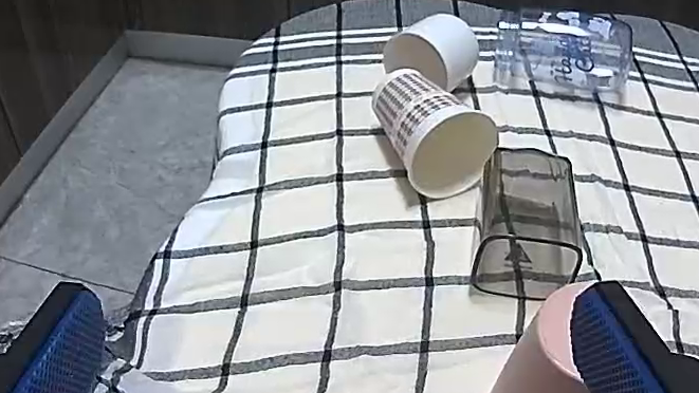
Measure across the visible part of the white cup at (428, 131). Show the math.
Actual span: about 6.3 cm
Edge pixels: (405, 168), (452, 96)
Apparent span = sqrt((452 - 405)^2 + (168 - 96)^2) = 86 px
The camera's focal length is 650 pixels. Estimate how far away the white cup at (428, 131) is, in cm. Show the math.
Depth = focal length * actual span / apparent span = 650 * 6.3 / 86 = 47.6 cm
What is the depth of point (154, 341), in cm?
37.6
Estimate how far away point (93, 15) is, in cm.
129.9
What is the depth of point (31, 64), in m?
1.102
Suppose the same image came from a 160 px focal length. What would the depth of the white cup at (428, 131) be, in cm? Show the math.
Depth = focal length * actual span / apparent span = 160 * 6.3 / 86 = 11.7 cm
